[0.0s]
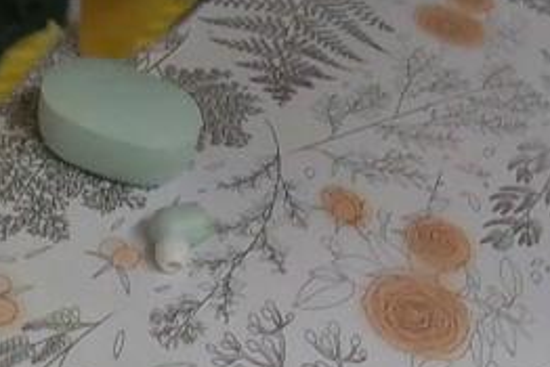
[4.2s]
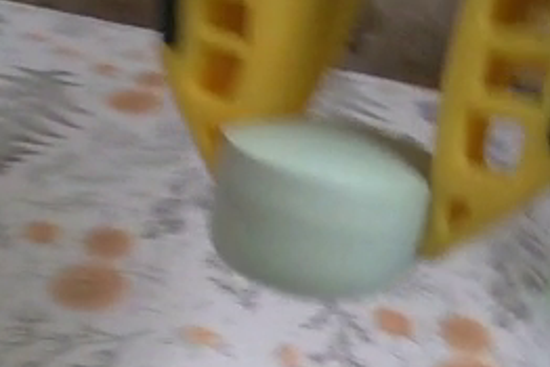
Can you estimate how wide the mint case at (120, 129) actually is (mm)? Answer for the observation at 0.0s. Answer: 58 millimeters.
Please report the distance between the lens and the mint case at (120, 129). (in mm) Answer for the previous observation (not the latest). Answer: 288 millimeters.
